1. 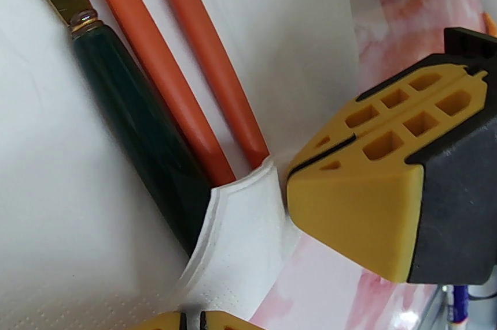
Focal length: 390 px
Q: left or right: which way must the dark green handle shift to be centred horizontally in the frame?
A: right
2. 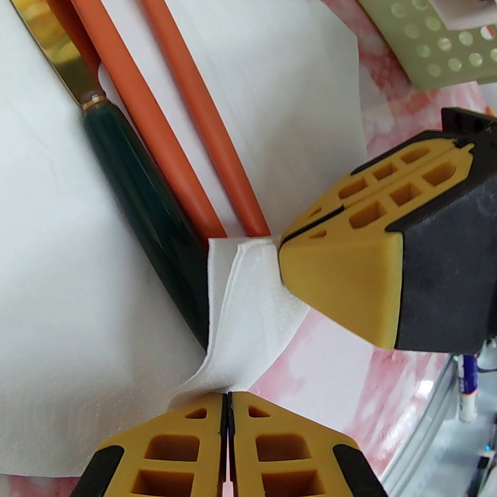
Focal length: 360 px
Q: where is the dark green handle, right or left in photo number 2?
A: left
